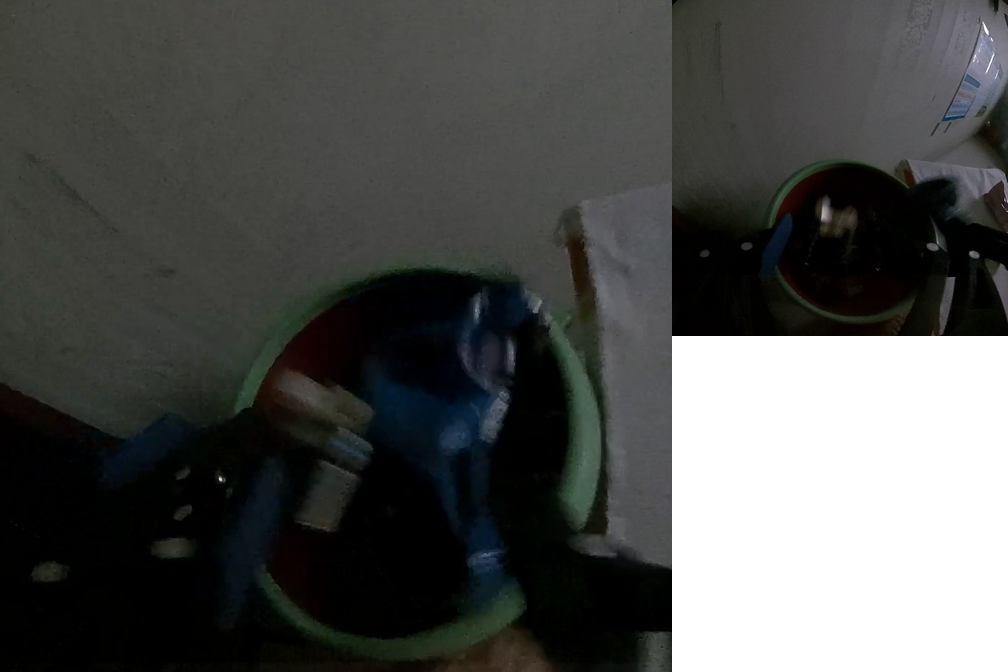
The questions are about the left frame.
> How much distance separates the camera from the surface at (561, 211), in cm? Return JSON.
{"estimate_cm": 43.9}
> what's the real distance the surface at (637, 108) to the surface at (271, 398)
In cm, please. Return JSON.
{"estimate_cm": 46.6}
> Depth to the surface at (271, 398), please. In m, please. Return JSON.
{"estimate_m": 0.324}
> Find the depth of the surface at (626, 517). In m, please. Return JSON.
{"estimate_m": 0.167}
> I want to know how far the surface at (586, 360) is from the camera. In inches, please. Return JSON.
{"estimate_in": 8.6}
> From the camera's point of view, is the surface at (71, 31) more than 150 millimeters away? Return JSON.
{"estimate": true}
